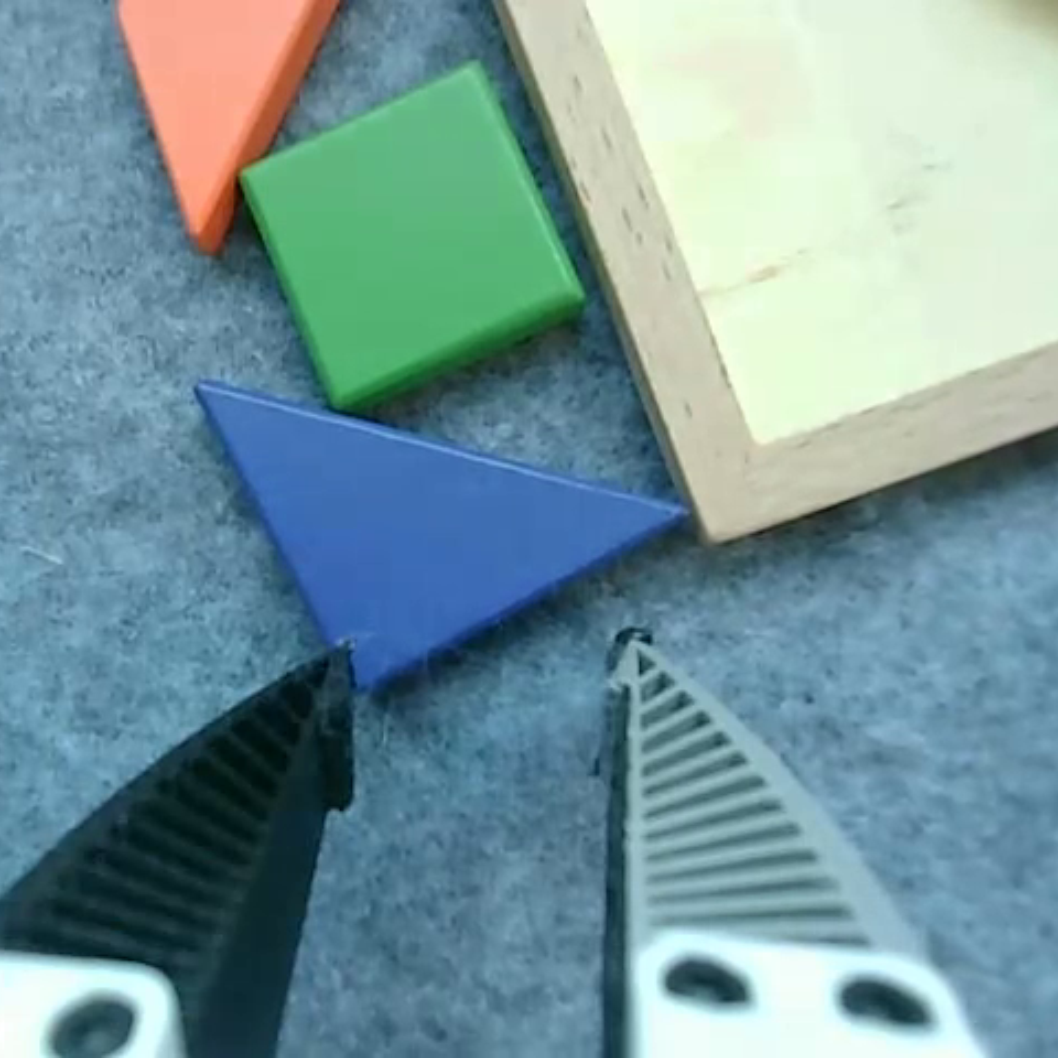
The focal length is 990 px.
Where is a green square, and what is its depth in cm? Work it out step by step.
Position in the image: (411, 232)
Opposite edges: (285, 296), (537, 183)
Span in the image = √((537 − 285)² + (296 − 183)²) = 276 px
Actual span ≈ 3.5 cm
Depth = focal length × actual span / span in the image = 990 × 3.5 / 276 = 12.6 cm
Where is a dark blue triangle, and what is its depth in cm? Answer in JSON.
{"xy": [428, 530], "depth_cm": 12.3}
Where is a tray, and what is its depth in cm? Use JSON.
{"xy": [657, 353], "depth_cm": 12.2}
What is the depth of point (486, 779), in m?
0.129
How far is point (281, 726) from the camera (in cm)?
10.9
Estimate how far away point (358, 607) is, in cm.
12.4
